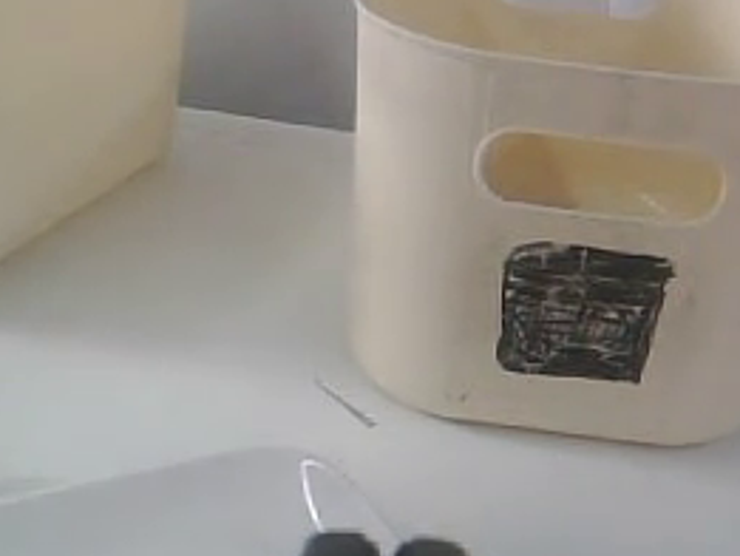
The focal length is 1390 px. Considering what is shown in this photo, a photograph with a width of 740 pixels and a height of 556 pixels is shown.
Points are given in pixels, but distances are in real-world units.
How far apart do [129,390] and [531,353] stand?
0.491 ft

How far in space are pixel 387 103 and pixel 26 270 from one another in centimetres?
21.2

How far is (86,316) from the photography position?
1.861ft

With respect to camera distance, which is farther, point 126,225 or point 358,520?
point 126,225

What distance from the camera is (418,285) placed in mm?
489

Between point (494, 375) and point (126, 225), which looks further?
point (126, 225)

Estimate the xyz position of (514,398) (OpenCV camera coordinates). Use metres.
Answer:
(0.052, 0.043, 0.502)

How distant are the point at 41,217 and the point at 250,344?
125mm

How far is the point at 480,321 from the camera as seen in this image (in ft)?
1.597

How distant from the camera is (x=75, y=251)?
2.037 feet

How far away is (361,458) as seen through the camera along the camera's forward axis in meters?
0.490

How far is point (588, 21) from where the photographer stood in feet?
2.194

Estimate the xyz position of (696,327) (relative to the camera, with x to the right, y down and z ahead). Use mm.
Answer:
(111, 17, 477)

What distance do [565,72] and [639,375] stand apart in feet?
0.393

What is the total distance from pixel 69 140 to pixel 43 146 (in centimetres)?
1.8

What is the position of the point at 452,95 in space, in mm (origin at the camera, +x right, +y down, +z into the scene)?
(26, -58, 443)

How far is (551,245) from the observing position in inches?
18.35

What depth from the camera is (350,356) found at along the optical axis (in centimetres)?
55.3

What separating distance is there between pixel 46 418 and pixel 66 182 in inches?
6.16

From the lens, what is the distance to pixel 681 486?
0.490 metres
